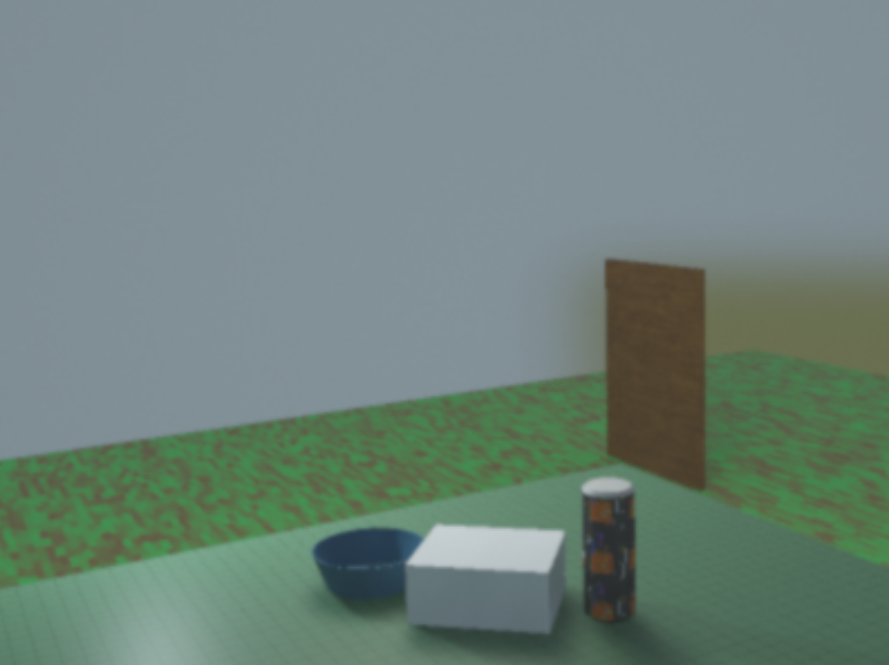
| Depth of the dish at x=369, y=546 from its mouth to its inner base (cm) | 3.7 centimeters |
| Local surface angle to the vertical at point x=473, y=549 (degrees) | 90° |
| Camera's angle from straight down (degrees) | 81° |
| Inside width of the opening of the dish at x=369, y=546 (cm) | 12.2 centimeters |
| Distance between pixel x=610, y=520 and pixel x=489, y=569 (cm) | 12.7 centimeters |
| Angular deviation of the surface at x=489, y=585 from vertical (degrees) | 0° |
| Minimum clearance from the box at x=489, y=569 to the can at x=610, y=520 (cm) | 2.6 centimeters |
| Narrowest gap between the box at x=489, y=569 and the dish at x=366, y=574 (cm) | 1.0 centimeters |
